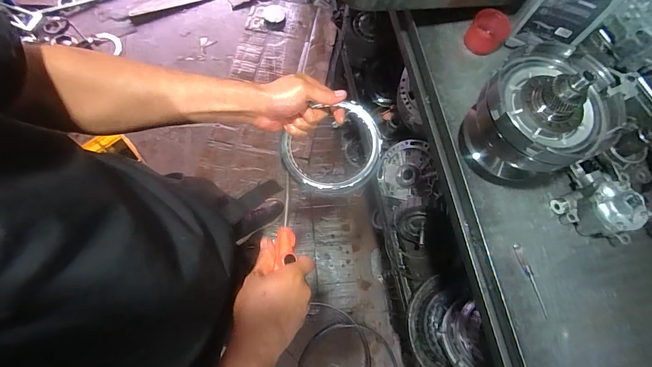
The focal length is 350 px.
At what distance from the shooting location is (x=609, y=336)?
1.772 feet

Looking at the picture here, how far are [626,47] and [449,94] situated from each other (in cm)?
36.7

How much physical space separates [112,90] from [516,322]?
633 mm

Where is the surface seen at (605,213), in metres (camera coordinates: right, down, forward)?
(0.428, 0.046, 0.531)

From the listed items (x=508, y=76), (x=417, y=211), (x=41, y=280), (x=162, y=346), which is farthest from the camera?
(x=417, y=211)

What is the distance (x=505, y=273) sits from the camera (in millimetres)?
550

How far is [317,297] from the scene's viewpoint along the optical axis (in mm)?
1340

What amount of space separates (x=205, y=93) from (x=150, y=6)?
1735mm

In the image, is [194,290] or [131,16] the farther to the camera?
[131,16]

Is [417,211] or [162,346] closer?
[162,346]

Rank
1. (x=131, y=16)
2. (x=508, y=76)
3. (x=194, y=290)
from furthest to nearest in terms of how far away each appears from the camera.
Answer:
(x=131, y=16), (x=508, y=76), (x=194, y=290)

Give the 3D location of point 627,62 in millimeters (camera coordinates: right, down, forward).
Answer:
(583, -234, 671)

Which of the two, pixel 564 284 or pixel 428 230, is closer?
pixel 564 284

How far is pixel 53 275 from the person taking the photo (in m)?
0.213

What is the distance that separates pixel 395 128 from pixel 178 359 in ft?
2.835

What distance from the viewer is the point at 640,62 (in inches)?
25.98

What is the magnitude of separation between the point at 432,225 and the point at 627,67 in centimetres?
52.2

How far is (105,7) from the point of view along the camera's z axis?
177.6 cm

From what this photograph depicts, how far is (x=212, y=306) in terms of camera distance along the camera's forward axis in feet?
1.139

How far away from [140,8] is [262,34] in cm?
63.2

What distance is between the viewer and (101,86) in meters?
0.380

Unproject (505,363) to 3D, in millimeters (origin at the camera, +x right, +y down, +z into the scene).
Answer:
(273, 272, 527)

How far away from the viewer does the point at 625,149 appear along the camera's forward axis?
0.573m
